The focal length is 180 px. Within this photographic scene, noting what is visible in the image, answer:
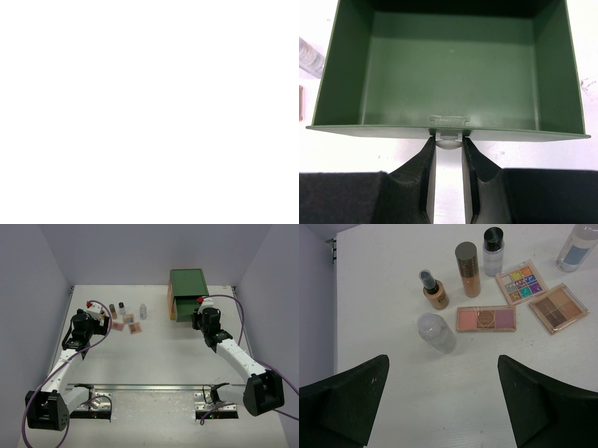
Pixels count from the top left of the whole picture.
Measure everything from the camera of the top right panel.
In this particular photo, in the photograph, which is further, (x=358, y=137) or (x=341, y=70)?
(x=358, y=137)

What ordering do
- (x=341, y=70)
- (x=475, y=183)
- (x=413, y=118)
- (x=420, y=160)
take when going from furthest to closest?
(x=413, y=118) > (x=341, y=70) > (x=420, y=160) > (x=475, y=183)

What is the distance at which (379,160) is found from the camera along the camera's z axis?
0.314m

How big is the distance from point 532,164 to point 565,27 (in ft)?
0.757

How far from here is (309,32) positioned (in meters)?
0.381

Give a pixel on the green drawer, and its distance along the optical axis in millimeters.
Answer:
[369, 128], 117 millimeters

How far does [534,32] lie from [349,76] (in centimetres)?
19.0

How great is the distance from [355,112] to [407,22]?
11.0 cm

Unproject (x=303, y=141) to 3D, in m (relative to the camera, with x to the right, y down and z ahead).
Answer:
(-0.262, 0.050, 0.323)

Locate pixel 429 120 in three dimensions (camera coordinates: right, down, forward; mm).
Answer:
(-21, 7, 180)

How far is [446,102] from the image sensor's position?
0.603 ft

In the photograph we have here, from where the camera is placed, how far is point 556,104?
156mm

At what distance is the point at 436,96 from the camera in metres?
0.185

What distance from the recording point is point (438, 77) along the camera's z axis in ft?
0.618

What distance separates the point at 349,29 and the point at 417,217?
16.1 centimetres

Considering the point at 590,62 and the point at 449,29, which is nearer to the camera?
the point at 449,29

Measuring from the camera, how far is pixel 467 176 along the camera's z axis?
10.8 centimetres

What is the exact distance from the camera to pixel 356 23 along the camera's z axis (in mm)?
167
